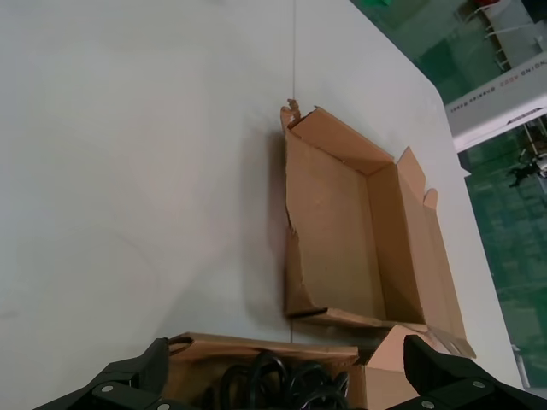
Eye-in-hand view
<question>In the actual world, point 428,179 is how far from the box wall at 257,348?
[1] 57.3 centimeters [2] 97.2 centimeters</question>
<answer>[1] 57.3 centimeters</answer>
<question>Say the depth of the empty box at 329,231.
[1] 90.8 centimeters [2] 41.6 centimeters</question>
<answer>[2] 41.6 centimeters</answer>
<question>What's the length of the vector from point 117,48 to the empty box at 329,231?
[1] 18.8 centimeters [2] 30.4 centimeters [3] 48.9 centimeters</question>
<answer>[2] 30.4 centimeters</answer>
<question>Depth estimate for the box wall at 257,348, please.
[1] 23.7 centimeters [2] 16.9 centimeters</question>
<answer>[1] 23.7 centimeters</answer>
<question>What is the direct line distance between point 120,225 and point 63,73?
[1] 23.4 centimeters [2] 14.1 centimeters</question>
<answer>[2] 14.1 centimeters</answer>
